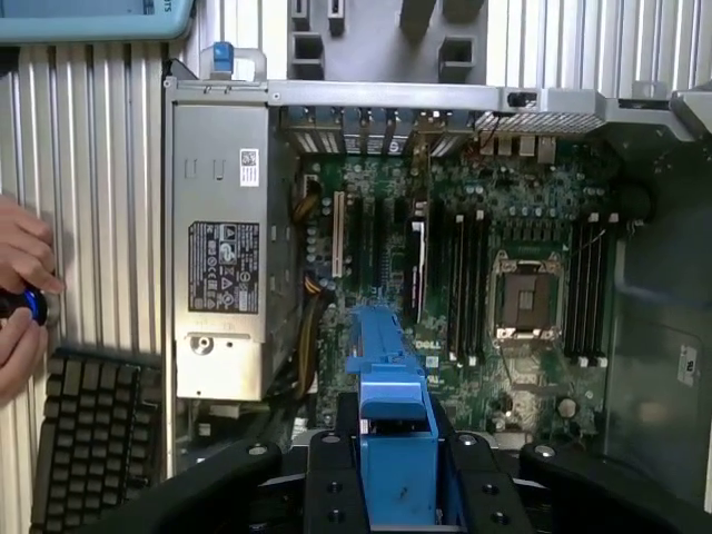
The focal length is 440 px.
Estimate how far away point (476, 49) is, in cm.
45.2
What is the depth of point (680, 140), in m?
0.31
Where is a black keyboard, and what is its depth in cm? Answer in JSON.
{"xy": [100, 438], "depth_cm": 46.2}
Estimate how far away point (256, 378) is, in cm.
31.7
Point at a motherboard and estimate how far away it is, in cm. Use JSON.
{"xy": [485, 244], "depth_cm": 44.8}
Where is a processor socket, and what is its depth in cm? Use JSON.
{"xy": [527, 286], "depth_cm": 45.5}
